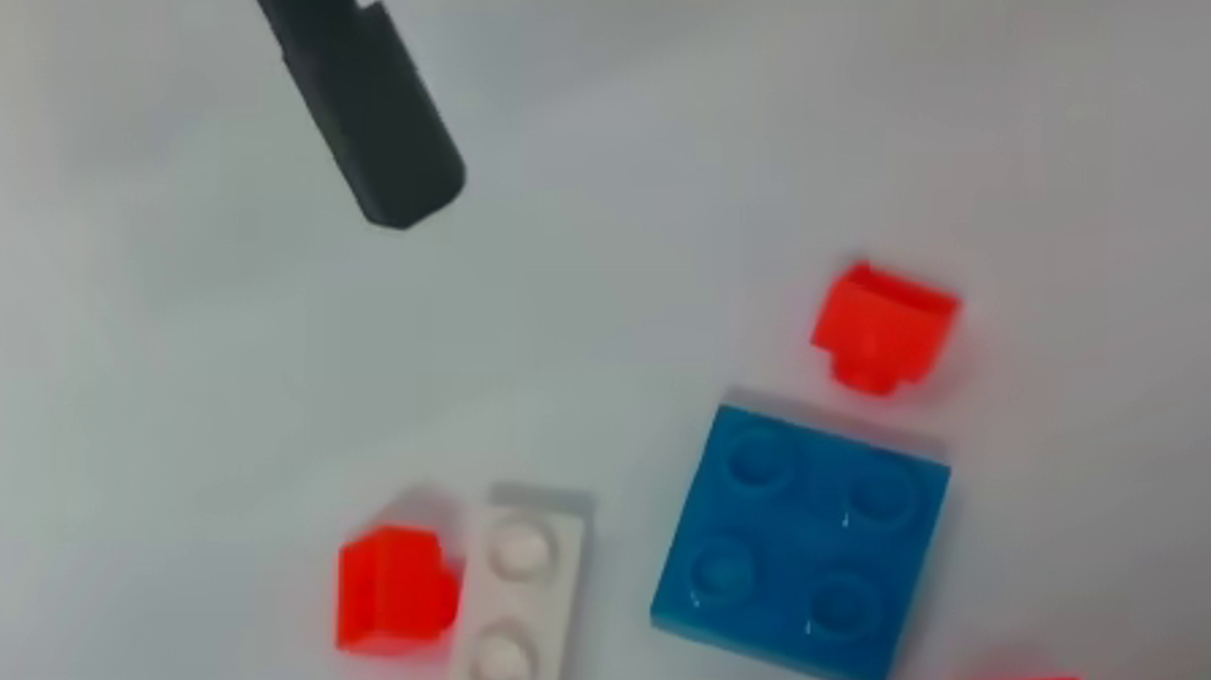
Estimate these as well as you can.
The small red block at (881, 326) — how wide is it in reality? 1.6 centimetres.
